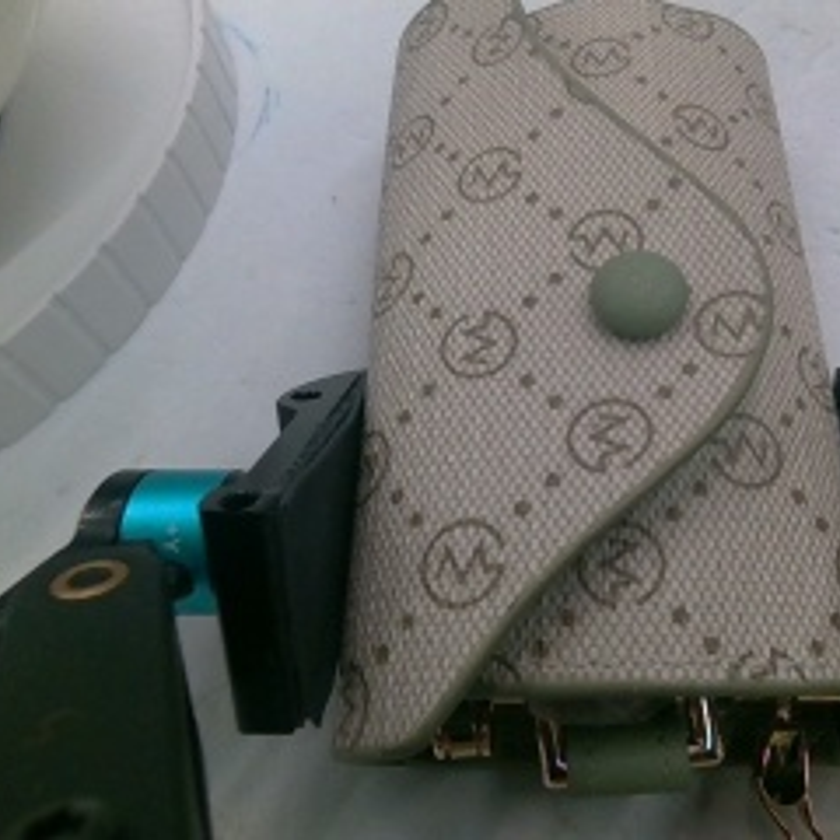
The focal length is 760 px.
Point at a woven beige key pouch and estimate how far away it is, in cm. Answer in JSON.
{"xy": [610, 533], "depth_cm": 7.1}
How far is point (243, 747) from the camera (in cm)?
9.0
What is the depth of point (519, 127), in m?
0.092
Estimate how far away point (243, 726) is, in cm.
7.0
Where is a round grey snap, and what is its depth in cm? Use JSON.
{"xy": [642, 288], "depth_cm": 7.7}
